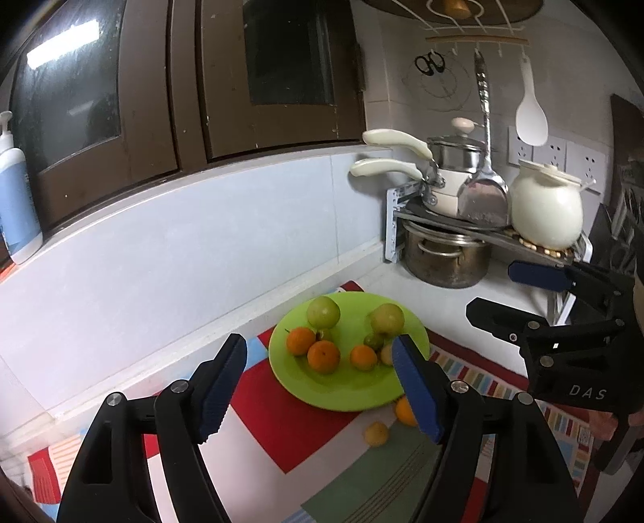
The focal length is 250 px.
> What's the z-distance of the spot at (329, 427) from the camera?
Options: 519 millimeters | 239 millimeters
239 millimeters
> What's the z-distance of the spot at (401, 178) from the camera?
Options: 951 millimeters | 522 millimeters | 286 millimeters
522 millimeters
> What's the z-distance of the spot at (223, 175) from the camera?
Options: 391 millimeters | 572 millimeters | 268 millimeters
268 millimeters
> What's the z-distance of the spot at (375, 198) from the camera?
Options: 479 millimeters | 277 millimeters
479 millimeters
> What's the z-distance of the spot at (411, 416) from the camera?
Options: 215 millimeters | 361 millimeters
215 millimeters
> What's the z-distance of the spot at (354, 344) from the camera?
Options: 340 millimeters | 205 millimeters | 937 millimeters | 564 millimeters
340 millimeters
